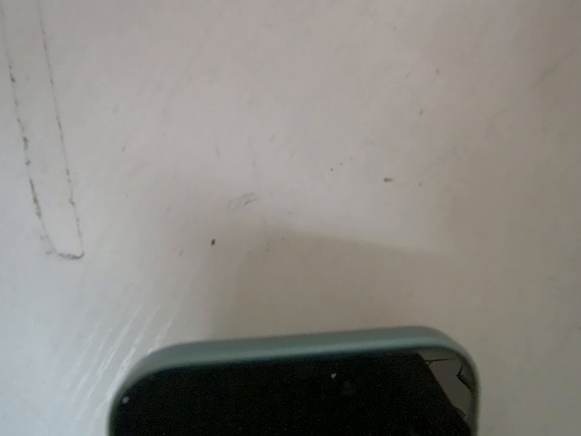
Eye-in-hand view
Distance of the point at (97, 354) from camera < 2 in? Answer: No.
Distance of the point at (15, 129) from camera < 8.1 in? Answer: Yes.
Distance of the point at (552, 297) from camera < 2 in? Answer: No.
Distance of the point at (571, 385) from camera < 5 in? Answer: Yes.
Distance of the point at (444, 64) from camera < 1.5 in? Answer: No.
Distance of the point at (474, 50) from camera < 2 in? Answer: No.
